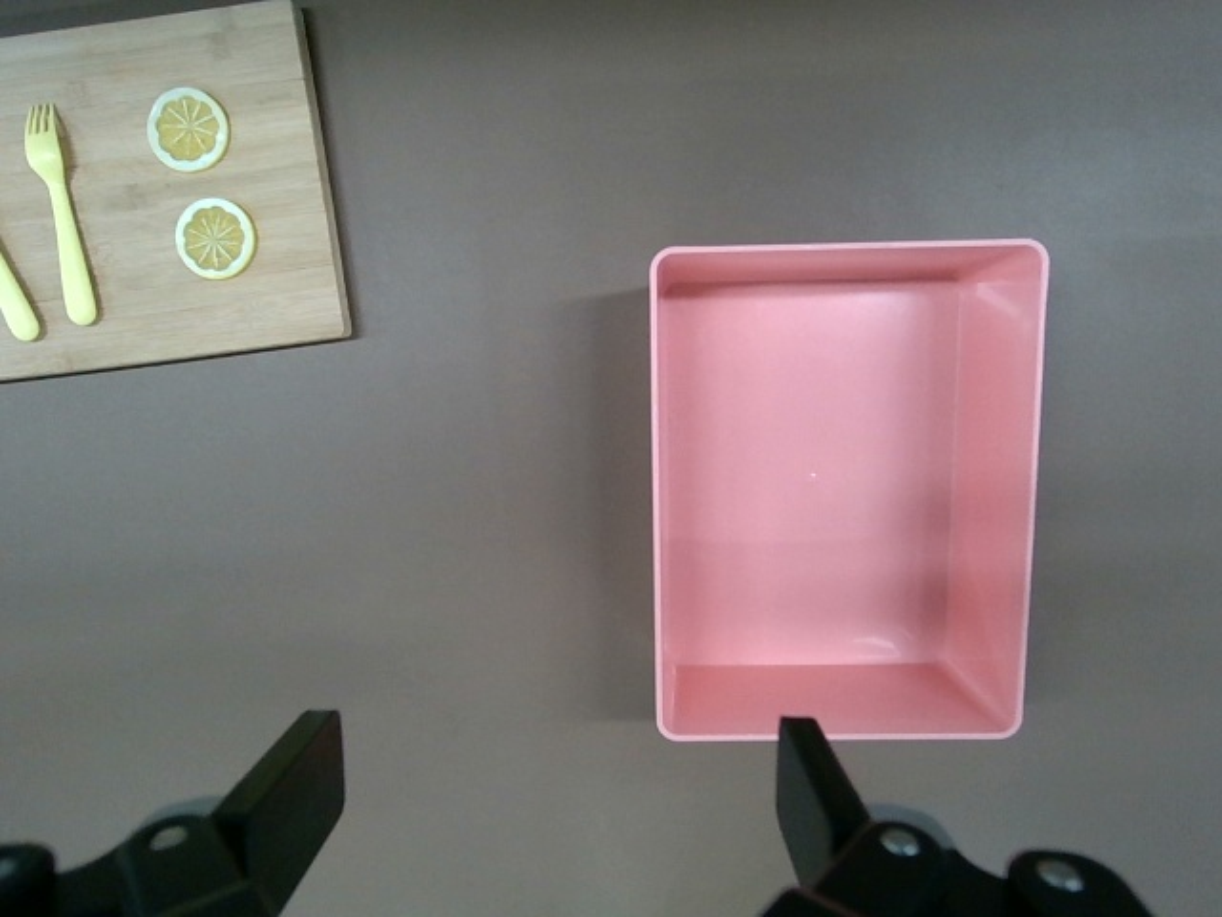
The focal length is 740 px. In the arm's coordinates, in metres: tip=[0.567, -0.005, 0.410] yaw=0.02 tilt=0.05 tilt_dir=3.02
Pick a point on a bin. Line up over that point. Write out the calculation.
Bin: at (657, 480)
Where the gripper would land: (625, 481)
Offset right in the picture: about 0.024 m
Offset up in the picture: about 0.014 m
Picture right, in the arm's axes = (cos(yaw), sin(yaw)) = (cos(0.02), sin(0.02)) = (1.000, 0.020)
Picture up, in the arm's axes = (-sin(yaw), cos(yaw)) = (-0.020, 1.000)
Move = offset right * picture right + offset up * picture up = 0.024 * (1.000, 0.020) + 0.014 * (-0.020, 1.000) = (0.024, 0.014) m
Goal = tip + move = (0.567, -0.005) + (0.024, 0.014) = (0.591, 0.009) m
Length of the move = sqrt(0.024^2 + 0.014^2) = 0.028 m
Lined up already (within 0.02 m)? 0.028 >= 0.02, so no
